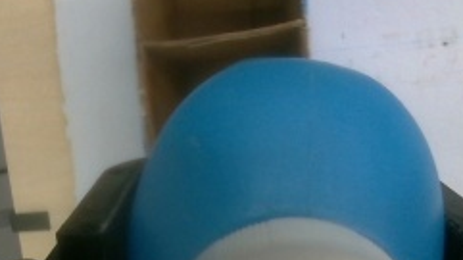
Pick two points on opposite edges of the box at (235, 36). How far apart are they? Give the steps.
Actual span ≈ 9.7 cm
Opposite edges: (136, 41), (303, 34)
Span in pixels = √((303 - 136)² + (41 - 34)²) = 167 px
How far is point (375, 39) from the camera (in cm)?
38.8
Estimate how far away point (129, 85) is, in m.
0.421
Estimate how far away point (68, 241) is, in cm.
7.3
